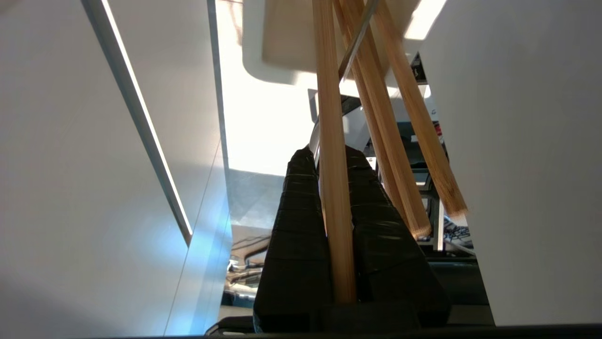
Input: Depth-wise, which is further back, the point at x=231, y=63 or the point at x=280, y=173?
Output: The point at x=280, y=173.
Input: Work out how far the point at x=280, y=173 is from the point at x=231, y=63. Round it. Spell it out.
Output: Fifty centimetres.
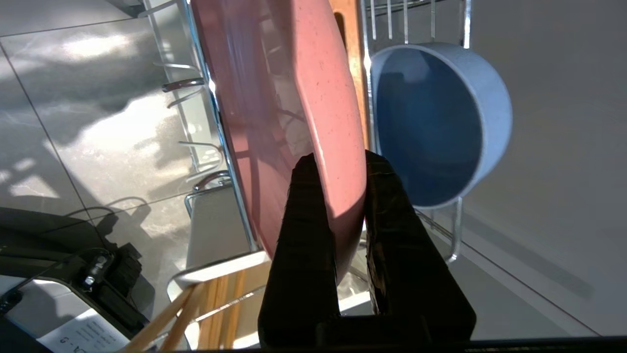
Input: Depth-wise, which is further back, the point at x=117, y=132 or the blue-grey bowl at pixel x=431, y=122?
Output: The point at x=117, y=132.
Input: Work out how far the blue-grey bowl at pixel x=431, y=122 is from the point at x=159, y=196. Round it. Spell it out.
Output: Sixty-eight centimetres.
